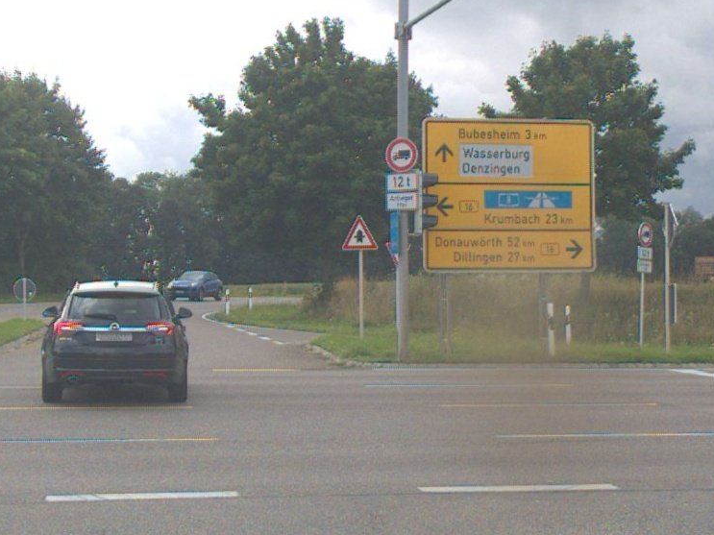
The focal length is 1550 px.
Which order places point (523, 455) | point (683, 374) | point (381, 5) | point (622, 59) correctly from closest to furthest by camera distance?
point (523, 455) → point (683, 374) → point (381, 5) → point (622, 59)

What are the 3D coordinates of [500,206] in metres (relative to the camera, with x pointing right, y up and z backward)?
(2.77, 1.12, -30.05)

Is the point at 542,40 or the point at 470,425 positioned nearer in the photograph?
the point at 470,425

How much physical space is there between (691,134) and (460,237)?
20.4m

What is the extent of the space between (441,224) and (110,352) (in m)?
12.5

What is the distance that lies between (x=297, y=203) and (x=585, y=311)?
15211mm

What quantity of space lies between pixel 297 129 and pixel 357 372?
34649mm

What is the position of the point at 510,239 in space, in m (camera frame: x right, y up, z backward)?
(2.96, 0.52, -30.00)

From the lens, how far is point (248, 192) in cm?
5951

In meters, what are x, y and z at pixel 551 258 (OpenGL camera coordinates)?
(3.78, 0.15, -30.21)

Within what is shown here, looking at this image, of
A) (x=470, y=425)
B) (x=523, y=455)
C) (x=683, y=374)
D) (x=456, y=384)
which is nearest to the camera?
(x=523, y=455)

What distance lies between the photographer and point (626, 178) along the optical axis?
46.4m

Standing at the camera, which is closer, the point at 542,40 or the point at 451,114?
the point at 451,114

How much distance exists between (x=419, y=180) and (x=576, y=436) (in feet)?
43.9

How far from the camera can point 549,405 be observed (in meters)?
19.2

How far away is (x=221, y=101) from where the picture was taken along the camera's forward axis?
61240mm

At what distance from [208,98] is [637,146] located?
845 inches

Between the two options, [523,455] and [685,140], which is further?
[685,140]

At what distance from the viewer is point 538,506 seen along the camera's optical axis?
10966 millimetres

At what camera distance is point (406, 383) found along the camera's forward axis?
22457 millimetres

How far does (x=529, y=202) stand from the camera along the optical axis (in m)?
30.2

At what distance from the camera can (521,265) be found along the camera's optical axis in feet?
98.7

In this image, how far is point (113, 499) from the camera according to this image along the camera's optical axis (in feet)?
36.7
